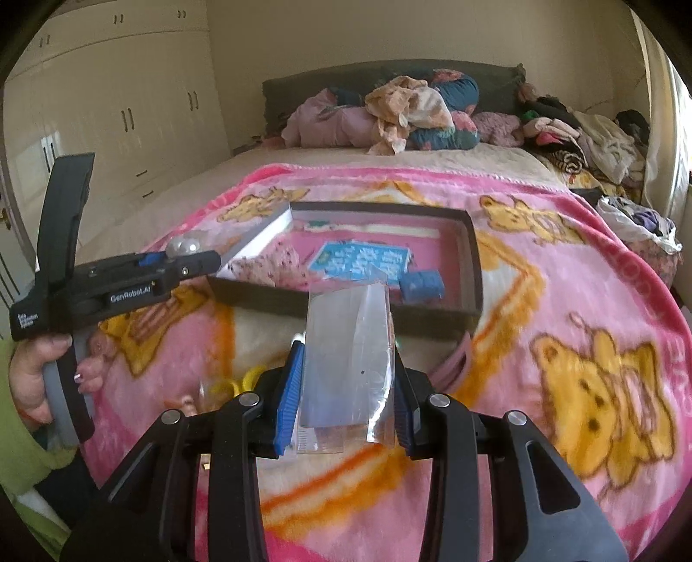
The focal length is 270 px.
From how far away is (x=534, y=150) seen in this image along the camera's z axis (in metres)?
1.106

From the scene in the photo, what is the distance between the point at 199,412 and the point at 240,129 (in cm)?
299.1

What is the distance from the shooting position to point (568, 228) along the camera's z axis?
1.194ft

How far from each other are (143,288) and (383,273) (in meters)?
0.252

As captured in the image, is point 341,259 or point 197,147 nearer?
point 341,259

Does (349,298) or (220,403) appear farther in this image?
(220,403)

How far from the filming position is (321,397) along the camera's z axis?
0.325ft

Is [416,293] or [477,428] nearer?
[477,428]

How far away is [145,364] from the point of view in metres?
0.227

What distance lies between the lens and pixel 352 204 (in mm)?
423

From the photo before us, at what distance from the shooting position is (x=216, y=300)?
31.0 cm

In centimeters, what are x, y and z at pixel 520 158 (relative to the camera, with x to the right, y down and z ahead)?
(80.2, -57.0, 91.0)

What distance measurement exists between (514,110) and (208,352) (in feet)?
6.855

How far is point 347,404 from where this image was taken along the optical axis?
9.3 cm

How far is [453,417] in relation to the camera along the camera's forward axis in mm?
64

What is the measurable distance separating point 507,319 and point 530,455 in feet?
0.703

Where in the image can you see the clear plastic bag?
(347, 353)

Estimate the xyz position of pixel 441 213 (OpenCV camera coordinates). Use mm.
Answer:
(150, -107, 378)
